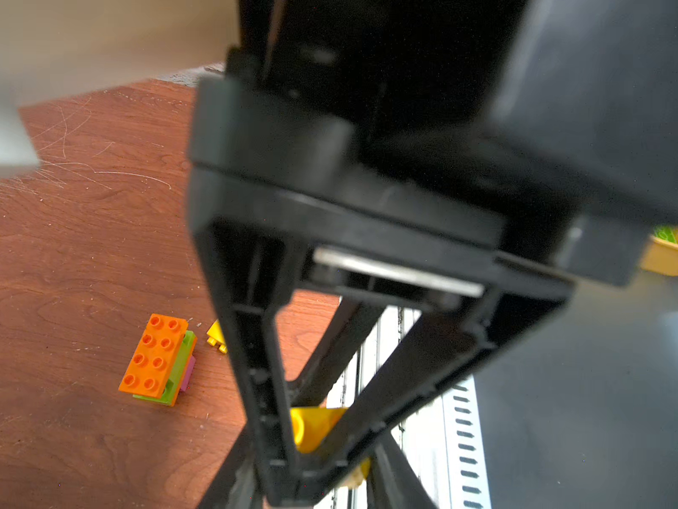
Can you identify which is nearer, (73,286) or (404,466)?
(404,466)

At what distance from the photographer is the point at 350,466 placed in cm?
7.4

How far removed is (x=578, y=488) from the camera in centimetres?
30.5

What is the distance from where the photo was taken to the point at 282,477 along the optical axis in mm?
69

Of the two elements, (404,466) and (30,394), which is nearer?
(404,466)

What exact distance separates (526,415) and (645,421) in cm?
14.9

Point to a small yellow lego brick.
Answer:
[312,427]

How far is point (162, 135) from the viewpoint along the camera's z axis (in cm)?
45.8

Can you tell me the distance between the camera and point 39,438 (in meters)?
0.233

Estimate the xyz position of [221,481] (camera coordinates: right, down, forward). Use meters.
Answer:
(-0.027, 0.049, 0.062)

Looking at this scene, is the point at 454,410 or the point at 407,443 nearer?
the point at 407,443

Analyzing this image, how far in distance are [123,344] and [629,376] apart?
1.990ft

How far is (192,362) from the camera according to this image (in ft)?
0.932

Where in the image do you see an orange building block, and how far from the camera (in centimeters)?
(156,359), 22.7 centimeters

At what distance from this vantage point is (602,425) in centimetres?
34.6

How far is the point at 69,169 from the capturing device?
38.9 cm

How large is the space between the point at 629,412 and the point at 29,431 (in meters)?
0.637

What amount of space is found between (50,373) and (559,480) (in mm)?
526

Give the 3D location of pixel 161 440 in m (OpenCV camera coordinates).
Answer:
(-0.168, 0.165, 0.251)
